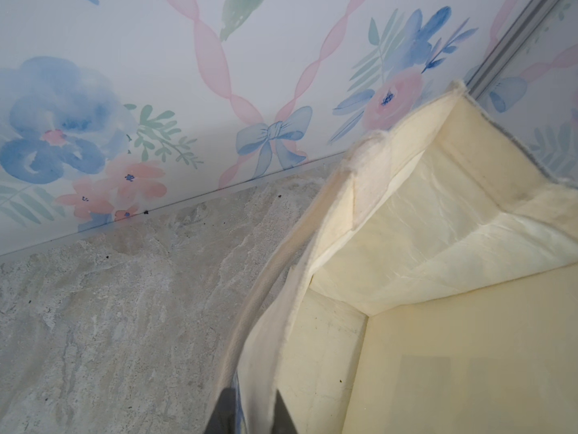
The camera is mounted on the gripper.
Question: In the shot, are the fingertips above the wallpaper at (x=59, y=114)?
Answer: no

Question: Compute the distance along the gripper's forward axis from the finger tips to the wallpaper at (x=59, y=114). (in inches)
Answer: 10.2

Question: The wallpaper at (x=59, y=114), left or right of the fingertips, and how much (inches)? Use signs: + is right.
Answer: -8.1

